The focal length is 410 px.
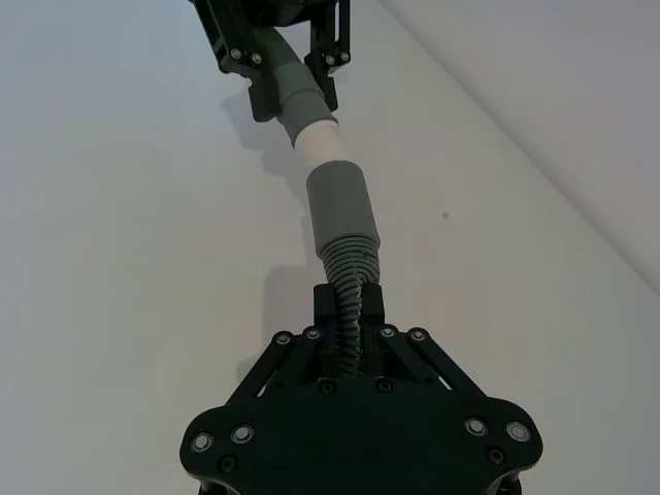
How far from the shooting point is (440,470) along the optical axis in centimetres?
9.7

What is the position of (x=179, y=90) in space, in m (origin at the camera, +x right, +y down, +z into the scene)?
(-0.130, -0.134, 0.343)

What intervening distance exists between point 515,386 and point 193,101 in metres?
0.33

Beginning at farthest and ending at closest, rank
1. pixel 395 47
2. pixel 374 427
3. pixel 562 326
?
pixel 395 47, pixel 562 326, pixel 374 427

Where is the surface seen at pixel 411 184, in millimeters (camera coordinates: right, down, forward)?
(75, -59, 379)

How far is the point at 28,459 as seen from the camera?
17.6 cm

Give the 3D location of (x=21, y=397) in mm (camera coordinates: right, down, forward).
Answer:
(-147, 71, 189)

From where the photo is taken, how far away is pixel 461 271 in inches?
12.92

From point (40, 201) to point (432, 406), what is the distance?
0.883ft

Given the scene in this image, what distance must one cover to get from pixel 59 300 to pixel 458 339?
25.0 cm

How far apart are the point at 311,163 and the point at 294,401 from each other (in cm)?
11.5

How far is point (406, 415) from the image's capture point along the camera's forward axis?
11.0 cm

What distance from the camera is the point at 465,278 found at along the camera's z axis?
32.4 centimetres

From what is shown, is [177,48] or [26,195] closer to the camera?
[26,195]

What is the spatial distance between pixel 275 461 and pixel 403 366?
0.06m

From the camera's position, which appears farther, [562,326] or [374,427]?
[562,326]

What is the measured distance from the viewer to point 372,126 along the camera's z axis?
0.41 meters

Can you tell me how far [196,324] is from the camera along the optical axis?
9.29 inches

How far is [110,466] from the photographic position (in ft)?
0.60

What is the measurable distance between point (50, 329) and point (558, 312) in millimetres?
354

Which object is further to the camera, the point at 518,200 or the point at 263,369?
the point at 518,200

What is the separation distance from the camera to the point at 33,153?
0.901 feet

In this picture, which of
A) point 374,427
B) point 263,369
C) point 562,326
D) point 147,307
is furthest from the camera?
point 562,326
